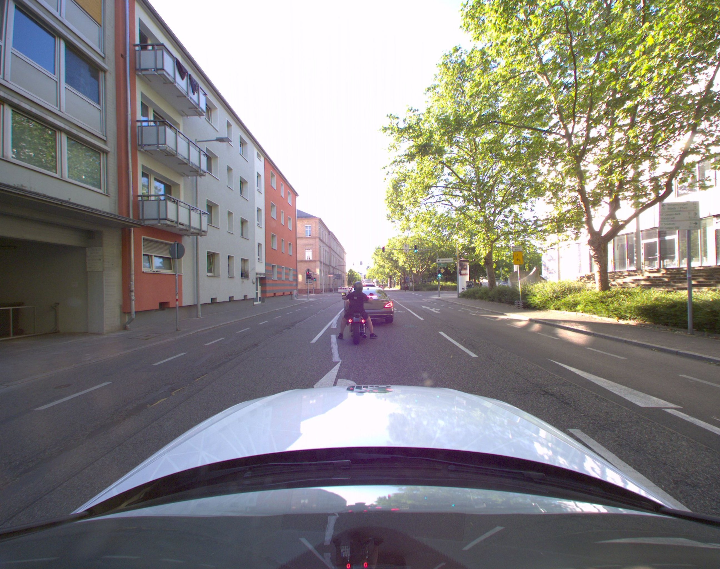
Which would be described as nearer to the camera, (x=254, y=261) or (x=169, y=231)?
(x=169, y=231)

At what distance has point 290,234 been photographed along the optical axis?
96.3 ft

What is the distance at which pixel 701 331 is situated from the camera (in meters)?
7.12

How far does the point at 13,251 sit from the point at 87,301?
9.87ft

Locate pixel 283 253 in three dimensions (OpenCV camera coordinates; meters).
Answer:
(-8.16, -2.90, 26.95)

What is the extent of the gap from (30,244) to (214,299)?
274 inches

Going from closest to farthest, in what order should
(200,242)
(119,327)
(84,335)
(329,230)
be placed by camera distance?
(84,335) → (119,327) → (200,242) → (329,230)

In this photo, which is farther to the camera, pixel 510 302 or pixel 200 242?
pixel 510 302

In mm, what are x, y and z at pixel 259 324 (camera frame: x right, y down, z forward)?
(-4416, 1723, 11215)

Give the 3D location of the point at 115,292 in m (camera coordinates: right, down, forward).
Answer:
(-8.57, 0.33, 9.25)

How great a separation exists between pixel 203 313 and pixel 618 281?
25.2 meters

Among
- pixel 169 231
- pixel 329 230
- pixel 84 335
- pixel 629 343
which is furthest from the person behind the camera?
pixel 329 230

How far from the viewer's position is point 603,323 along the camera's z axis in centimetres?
927

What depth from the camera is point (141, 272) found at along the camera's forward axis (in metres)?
10.1

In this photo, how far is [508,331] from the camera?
8.62 metres

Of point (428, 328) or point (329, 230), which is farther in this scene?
point (329, 230)

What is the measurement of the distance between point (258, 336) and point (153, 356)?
280cm

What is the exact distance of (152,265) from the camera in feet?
36.2

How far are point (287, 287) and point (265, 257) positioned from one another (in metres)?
6.31

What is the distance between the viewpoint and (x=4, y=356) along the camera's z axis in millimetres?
6176

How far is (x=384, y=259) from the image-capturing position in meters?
75.1

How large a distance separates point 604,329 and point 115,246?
16.2 meters

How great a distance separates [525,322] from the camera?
10520 mm
